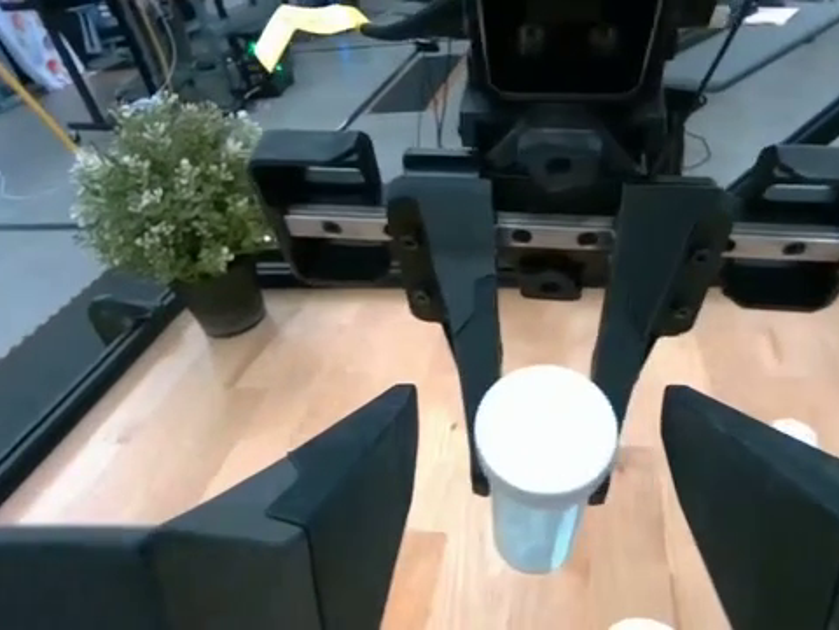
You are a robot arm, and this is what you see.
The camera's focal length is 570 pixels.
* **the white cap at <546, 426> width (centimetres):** 2.6
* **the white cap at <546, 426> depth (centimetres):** 10.4
